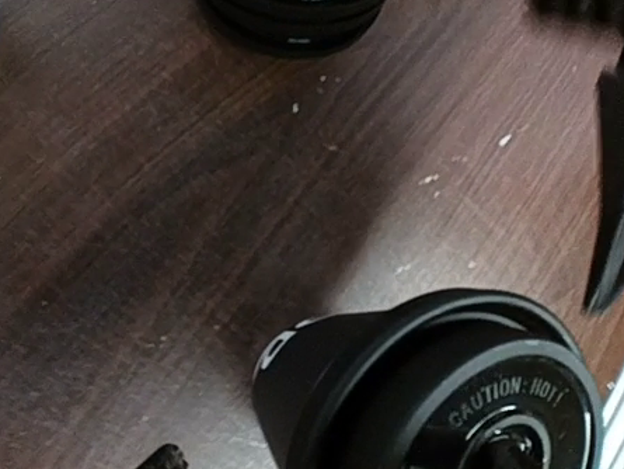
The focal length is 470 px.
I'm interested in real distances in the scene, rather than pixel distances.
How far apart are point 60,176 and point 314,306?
0.405 ft

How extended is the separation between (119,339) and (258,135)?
106 mm

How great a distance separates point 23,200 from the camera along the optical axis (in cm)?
17.2

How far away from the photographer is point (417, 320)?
0.313 ft

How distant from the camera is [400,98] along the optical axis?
9.15 inches

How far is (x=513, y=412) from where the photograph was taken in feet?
0.29

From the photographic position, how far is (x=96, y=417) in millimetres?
172

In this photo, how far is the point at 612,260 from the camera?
0.13 m

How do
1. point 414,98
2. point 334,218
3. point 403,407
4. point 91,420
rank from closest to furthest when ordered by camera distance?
point 403,407, point 91,420, point 334,218, point 414,98

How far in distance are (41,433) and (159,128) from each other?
13.9cm

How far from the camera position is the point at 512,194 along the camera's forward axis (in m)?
0.25

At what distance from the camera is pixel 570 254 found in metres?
0.26

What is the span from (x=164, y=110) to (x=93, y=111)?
3.2cm

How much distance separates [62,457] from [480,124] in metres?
0.27

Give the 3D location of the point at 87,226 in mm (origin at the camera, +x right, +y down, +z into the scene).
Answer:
(-92, -3, 180)

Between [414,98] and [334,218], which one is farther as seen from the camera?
[414,98]

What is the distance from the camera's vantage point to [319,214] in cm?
21.3

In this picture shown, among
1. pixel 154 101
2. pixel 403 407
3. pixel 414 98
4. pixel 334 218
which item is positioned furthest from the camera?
pixel 414 98

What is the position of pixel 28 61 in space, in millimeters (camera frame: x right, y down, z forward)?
(-127, -76, 176)

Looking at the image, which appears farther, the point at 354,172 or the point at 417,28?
the point at 417,28

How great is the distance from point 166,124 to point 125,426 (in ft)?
0.42

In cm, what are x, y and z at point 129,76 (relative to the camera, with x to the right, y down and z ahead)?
(-8.1, -6.9, 19.0)
